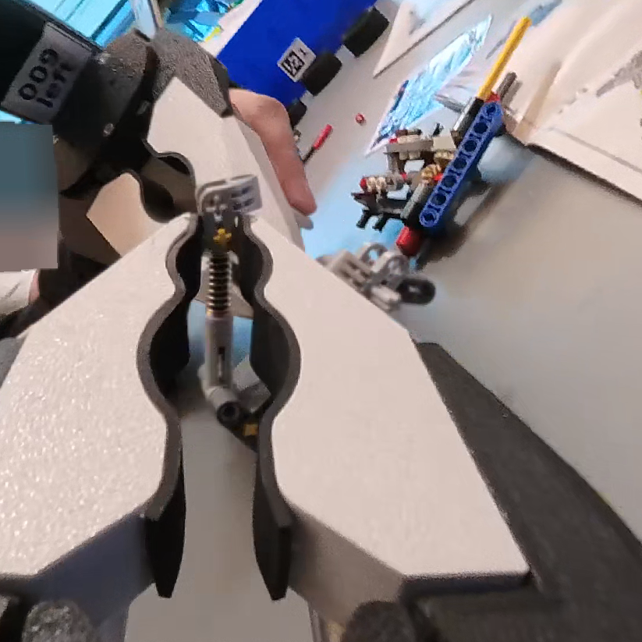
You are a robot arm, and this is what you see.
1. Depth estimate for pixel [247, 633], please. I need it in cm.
approx. 20.0 centimeters
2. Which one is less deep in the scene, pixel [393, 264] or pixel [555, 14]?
pixel [393, 264]
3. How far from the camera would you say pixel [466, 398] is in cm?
approx. 9.0 centimeters
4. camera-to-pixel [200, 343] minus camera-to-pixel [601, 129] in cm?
approx. 16.7 centimeters
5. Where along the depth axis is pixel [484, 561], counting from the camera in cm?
approx. 7.1 centimeters
